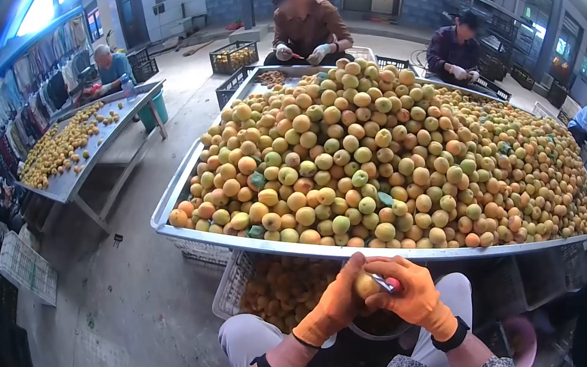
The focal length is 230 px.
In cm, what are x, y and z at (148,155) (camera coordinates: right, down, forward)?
(-101.1, -20.0, 135.7)

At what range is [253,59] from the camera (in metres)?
2.218

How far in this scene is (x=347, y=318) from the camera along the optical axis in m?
0.290

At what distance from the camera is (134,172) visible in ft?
4.311

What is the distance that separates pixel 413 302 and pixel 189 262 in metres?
0.986

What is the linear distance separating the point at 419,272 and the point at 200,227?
50.7cm

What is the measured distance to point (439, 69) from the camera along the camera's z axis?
112.9 cm

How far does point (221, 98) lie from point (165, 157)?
1.784 feet

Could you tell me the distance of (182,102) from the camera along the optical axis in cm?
186.2

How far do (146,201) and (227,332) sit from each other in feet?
4.310

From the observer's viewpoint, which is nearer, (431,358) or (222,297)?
(431,358)

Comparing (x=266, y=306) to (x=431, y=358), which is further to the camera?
(x=266, y=306)

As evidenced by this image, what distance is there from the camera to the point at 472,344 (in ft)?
0.671

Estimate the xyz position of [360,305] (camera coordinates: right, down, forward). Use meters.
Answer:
(0.095, 0.181, 0.298)

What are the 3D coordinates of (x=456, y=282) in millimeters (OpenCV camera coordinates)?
(368, 228, 393)

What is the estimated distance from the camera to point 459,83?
1.154 m

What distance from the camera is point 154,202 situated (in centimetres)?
133.7

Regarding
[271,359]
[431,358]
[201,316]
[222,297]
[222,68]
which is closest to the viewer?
[271,359]

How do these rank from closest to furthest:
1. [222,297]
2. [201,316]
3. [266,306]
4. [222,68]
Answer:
1. [222,297]
2. [266,306]
3. [201,316]
4. [222,68]

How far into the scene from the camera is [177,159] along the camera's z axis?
138.3cm

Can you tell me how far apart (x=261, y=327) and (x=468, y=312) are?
0.451m

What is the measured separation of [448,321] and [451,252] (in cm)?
25.7
